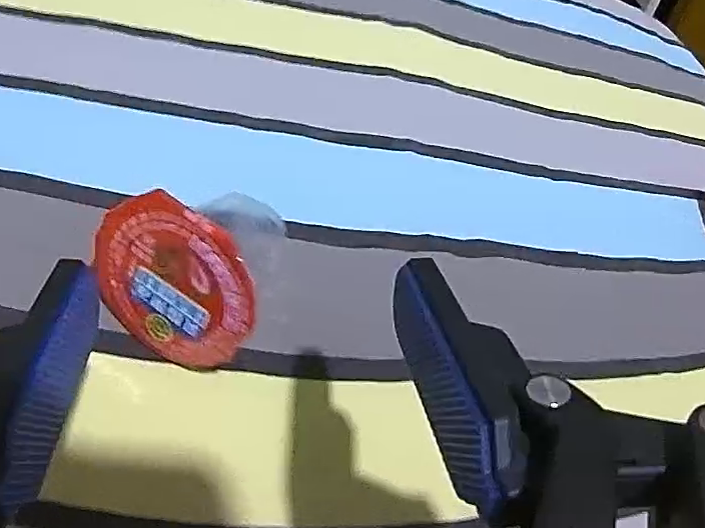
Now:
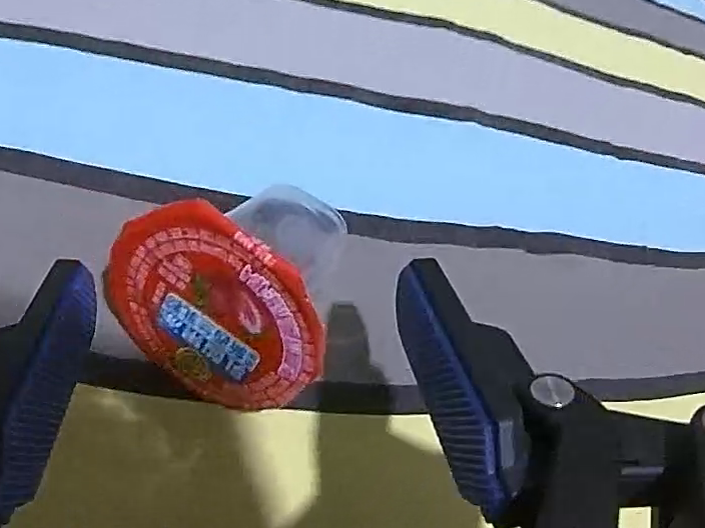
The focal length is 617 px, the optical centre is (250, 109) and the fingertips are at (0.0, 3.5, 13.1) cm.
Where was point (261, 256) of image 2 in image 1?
[204, 228]
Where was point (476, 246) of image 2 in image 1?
[408, 249]
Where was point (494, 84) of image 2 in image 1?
[432, 120]
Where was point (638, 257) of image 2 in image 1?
[568, 261]
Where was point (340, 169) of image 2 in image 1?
[290, 187]
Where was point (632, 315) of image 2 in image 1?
[561, 308]
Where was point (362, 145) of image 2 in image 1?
[310, 167]
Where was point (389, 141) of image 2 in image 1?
[334, 165]
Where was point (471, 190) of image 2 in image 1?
[407, 204]
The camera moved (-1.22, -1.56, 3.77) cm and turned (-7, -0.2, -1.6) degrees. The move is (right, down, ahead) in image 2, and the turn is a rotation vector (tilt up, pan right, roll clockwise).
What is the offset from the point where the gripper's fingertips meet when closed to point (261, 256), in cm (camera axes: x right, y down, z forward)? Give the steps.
Match in image 1: (204, 228)
Lens distortion: small
Without the rotation = (204, 228) rotated by (7, 0.2, 1.6) degrees = (205, 150)
Disparity in y = 150 - 256 = -106 px
Pixels from centre = 150 - 109 = 41 px
Depth = (focal length × move down - pixels from centre × move ahead) / disparity = (617 × (-1.56) - 41 × 3.77) / (-106) = (-962.52 - 154.57) / (-106) = -1117.09 / (-106) = 10.5 cm
Right of the camera = (x - centre x) × depth / focal length = (261 - 250) × 10.5 / 617 = 0.2 cm
Down from the camera = (y - centre y) × depth / focal length = (256 - 109) × 10.5 / 617 = 2.5 cm
From the fingertips = (right, down, depth) - fingertips = (0.2, 2.5, 10.5) - (0.0, 3.5, 13.1) = (0.2, -1.0, -2.6) cm
If I closed now, would that point be between the fingertips? maybe
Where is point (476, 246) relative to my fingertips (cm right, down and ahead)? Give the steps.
Match in image 1: (408, 249)
Lens distortion: too large to triangulate
Estimated depth ≈ 16.9 cm
Right of the camera ≈ 6.6 cm
Down from the camera ≈ 4.0 cm
From the fingertips = (right, down, depth) - fingertips = (6.6, 4.0, 16.9) - (0.0, 3.5, 13.1) = (6.6, 0.5, 3.8) cm
If I closed now, would that point be between the fingertips? no
